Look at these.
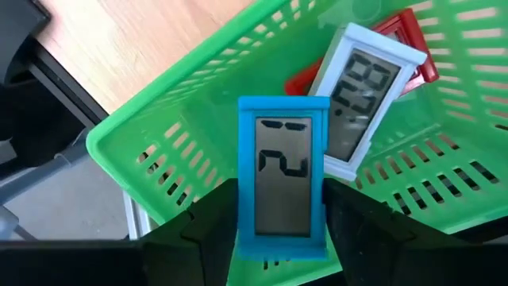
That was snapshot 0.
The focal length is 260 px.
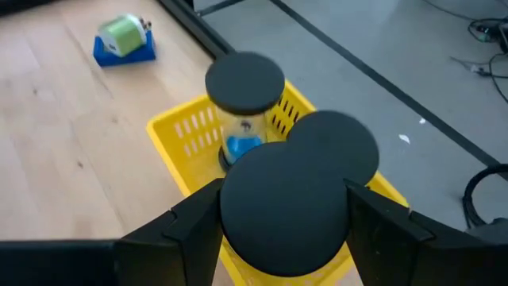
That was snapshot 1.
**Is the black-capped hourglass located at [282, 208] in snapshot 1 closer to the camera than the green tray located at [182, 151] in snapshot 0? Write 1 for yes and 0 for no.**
1

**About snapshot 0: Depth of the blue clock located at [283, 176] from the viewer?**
0.099 m.

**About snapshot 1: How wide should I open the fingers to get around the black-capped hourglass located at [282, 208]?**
0.043 m.

